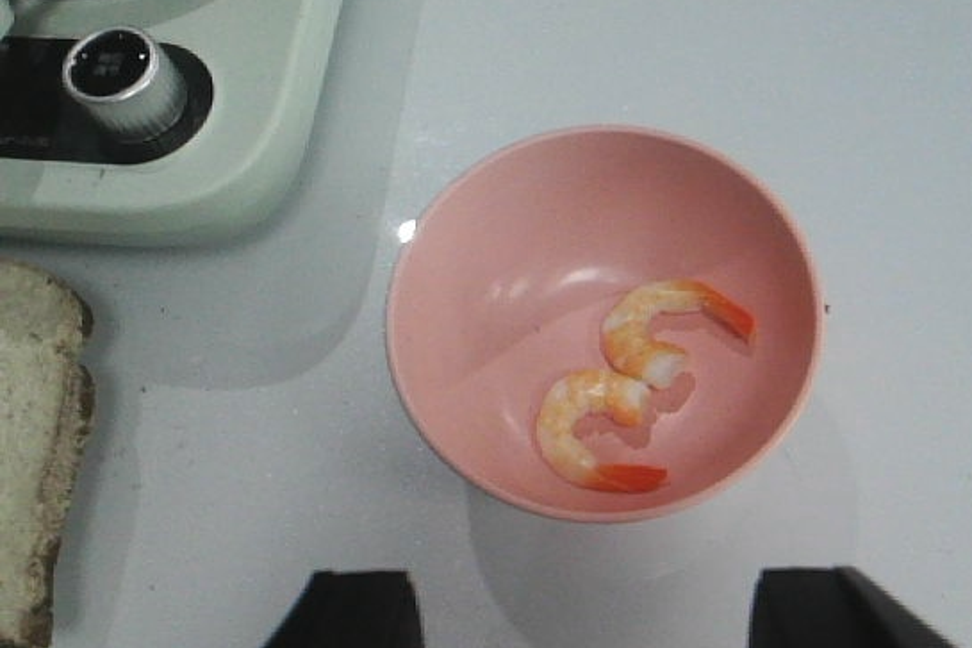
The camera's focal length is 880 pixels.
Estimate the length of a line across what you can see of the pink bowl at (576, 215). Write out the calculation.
Real span: about 13.4 cm
Opposite edges: (387, 324), (821, 324)
Span in the image = 821 - 387 = 434 px
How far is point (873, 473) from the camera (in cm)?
31.4
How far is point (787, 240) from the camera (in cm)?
28.6
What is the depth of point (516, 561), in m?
0.309
